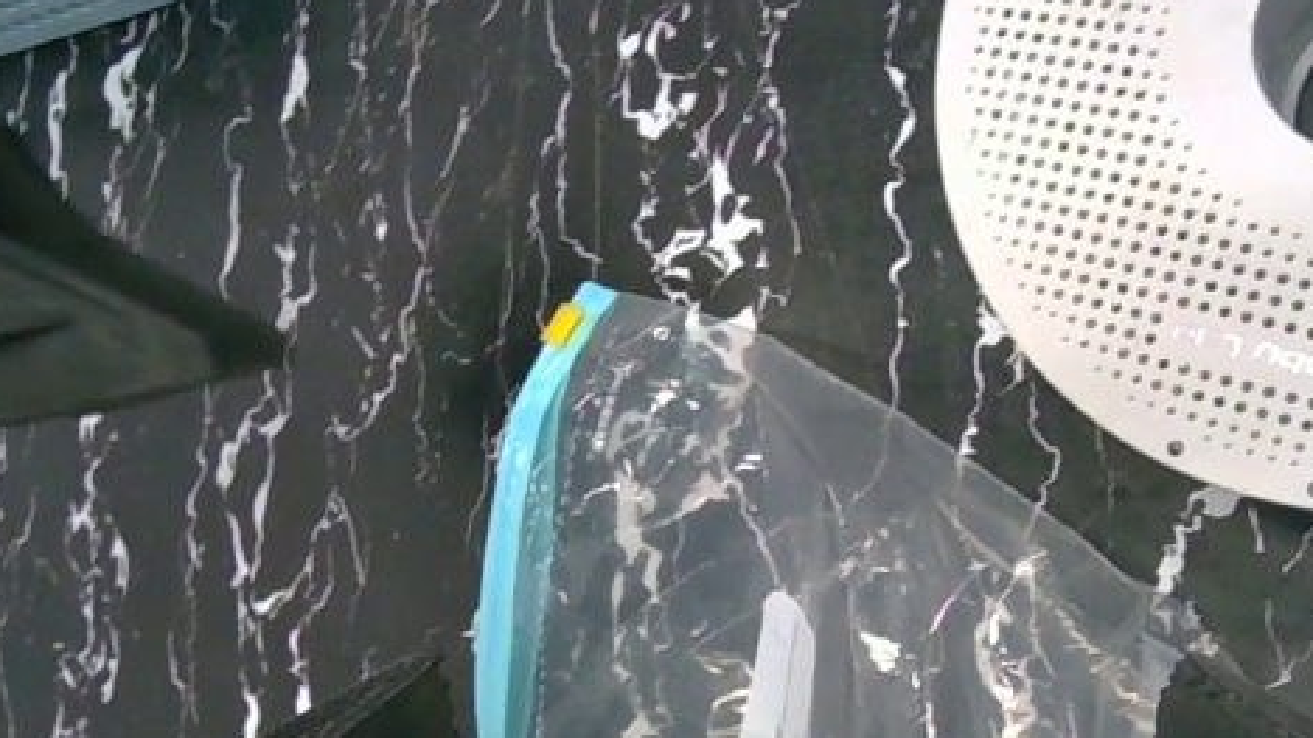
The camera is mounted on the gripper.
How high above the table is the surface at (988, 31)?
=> 0.065 m
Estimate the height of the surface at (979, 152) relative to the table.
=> 0.066 m
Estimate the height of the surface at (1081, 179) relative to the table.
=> 0.066 m
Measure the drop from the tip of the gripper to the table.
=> 0.202 m
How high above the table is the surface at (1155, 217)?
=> 0.066 m
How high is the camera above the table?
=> 0.332 m
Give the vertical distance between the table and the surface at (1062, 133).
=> 0.066 m
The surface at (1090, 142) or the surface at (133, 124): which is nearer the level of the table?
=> The surface at (133, 124)
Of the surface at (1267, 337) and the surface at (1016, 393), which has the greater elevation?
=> The surface at (1267, 337)
